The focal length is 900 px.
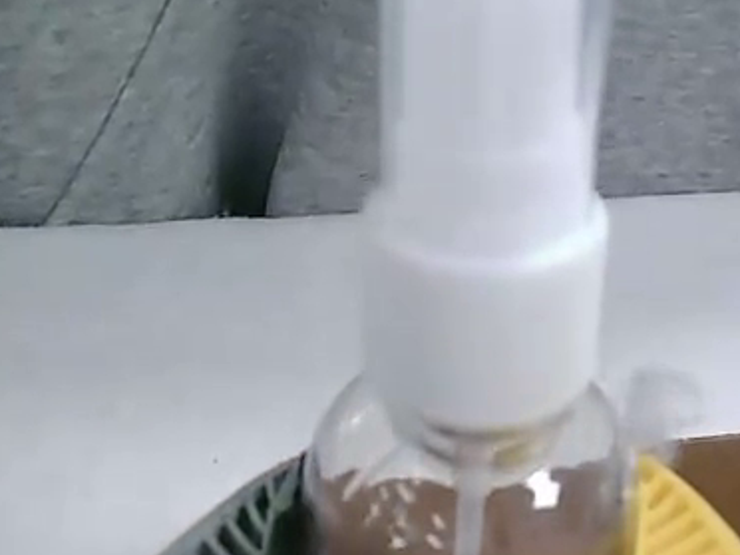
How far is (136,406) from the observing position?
0.251 meters

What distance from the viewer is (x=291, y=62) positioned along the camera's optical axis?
11.30 inches

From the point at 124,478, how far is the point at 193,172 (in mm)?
121

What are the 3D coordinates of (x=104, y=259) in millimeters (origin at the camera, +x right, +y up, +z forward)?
(-88, 6, 307)

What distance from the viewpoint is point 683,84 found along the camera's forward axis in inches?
12.07

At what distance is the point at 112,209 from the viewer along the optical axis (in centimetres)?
32.1

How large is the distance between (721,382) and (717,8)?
120 millimetres

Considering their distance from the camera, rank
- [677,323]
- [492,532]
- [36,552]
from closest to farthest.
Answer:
[492,532]
[36,552]
[677,323]

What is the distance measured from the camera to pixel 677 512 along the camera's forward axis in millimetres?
103

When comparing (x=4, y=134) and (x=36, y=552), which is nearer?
(x=36, y=552)

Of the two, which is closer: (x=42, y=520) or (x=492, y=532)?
(x=492, y=532)

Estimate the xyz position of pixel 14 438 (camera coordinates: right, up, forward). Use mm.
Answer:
(-93, -43, 241)

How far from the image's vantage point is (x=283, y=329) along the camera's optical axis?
0.278 metres

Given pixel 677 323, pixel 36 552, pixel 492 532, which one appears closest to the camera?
pixel 492 532

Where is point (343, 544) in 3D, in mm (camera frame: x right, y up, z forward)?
(-3, -32, 105)

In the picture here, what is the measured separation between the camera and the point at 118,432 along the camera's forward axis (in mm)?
243

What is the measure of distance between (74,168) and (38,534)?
136mm

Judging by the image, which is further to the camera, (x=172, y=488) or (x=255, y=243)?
(x=255, y=243)

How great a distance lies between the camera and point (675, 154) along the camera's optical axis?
1.075ft

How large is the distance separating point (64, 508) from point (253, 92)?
0.141m

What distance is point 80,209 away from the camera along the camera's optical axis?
0.321 metres

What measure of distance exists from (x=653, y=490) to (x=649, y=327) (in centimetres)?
18.9
